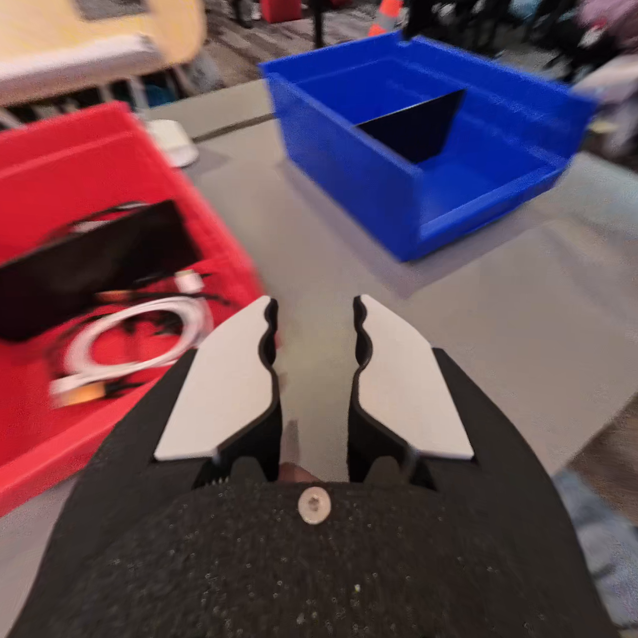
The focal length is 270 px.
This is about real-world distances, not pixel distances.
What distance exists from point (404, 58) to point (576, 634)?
0.533m

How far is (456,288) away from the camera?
26.1 centimetres

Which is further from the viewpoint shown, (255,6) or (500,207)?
(255,6)

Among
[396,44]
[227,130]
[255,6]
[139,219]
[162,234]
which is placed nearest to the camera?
[139,219]

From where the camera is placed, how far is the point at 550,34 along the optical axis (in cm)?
140.1

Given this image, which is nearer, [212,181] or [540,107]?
[540,107]

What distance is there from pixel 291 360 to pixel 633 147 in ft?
1.075

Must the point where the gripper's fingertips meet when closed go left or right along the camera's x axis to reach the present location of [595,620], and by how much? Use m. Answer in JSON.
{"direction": "right", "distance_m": 0.043}

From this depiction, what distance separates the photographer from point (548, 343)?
22.7cm

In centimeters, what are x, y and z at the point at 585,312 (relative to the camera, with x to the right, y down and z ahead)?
(24.1, -0.6, 24.1)

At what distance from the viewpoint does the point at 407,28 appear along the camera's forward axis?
2.400m

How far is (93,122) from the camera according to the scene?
26.7 centimetres

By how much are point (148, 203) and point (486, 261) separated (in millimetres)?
401

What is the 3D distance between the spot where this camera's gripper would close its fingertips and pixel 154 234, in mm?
186

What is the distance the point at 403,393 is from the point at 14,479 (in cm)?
20.8

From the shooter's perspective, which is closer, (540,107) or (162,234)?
(162,234)

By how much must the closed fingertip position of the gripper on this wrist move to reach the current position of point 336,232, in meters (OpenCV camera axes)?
(0.022, -0.090, 0.167)

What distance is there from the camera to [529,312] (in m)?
0.244

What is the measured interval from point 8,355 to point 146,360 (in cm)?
11.7

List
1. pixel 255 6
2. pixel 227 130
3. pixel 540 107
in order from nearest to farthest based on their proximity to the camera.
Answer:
pixel 540 107 < pixel 227 130 < pixel 255 6

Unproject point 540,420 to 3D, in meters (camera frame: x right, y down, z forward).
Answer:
(0.162, 0.074, 0.196)

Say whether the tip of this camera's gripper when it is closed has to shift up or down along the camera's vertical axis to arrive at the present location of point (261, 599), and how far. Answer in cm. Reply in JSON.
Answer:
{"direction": "down", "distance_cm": 5.1}

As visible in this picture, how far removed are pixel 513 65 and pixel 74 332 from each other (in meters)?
3.465

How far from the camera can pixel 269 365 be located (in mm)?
103

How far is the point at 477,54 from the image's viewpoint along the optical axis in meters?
2.381

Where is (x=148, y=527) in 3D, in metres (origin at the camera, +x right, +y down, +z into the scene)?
(-0.029, 0.036, 0.046)

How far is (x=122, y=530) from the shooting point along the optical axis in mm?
49
